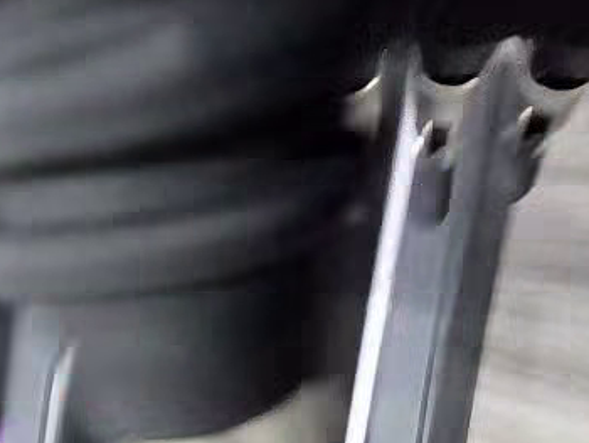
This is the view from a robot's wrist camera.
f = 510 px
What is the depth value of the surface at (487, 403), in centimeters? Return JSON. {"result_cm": 60.2}
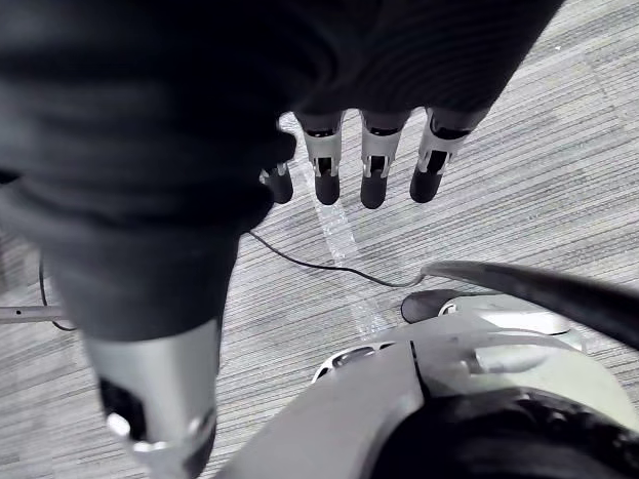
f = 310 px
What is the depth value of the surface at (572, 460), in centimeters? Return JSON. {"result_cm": 8.7}
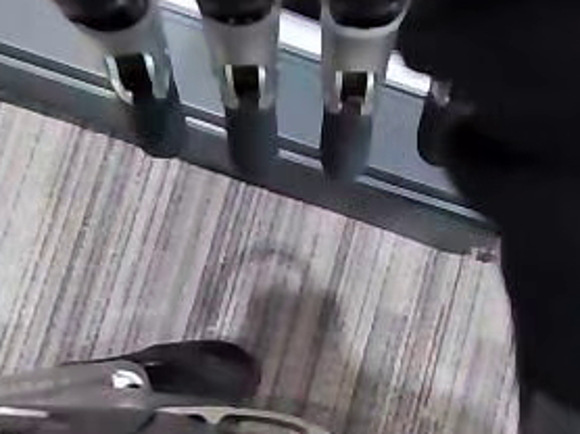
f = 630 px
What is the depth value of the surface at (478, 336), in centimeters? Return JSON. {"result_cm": 60.3}
